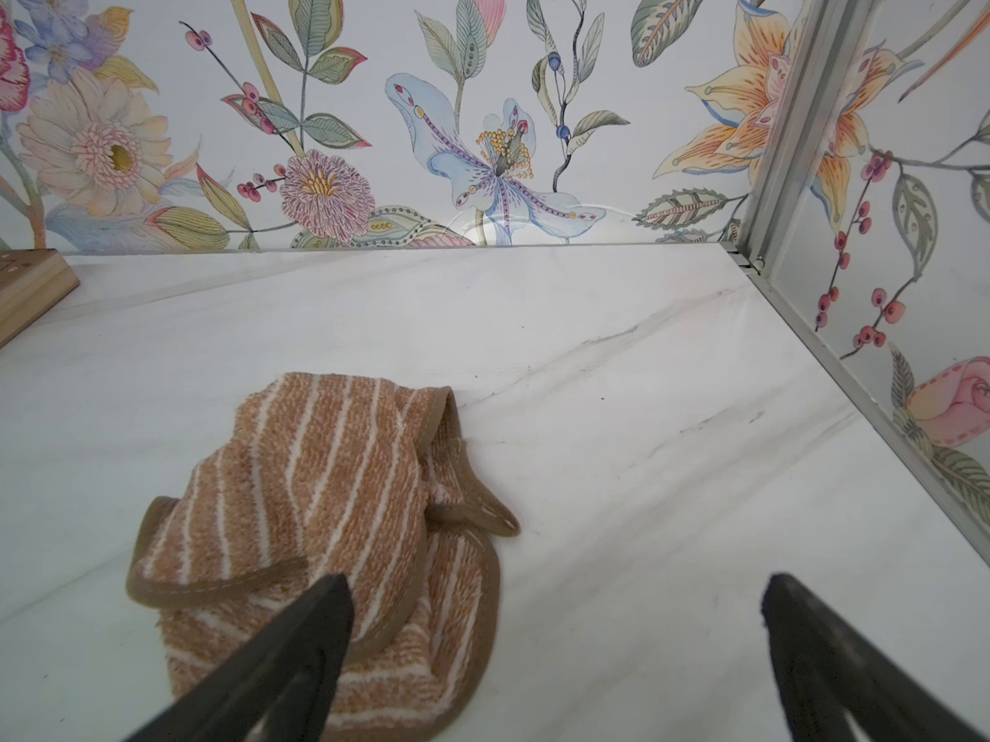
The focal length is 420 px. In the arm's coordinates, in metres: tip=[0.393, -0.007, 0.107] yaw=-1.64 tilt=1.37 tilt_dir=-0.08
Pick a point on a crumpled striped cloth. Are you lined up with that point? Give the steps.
Crumpled striped cloth: at (315, 496)
Where the gripper would land if it went straight down: (546, 730)
Error right in the image: about -0.088 m
Error up in the image: about 0.049 m
Image right, in the arm's axes = (cos(yaw), sin(yaw)) = (cos(-1.64), sin(-1.64)) = (-0.069, -0.998)
Image up, in the arm's axes = (-sin(yaw), cos(yaw)) = (0.998, -0.069)
Move = error right * image right + error up * image up = -0.088 * (-0.069, -0.998) + 0.049 * (0.998, -0.069) = (0.055, 0.084) m
New position = tip + move = (0.393, -0.007) + (0.055, 0.084) = (0.448, 0.077) m
Length of the move = sqrt(0.055^2 + 0.084^2) = 0.100 m
Lined up (within 0.02 m)? 0.100 >= 0.02, so no
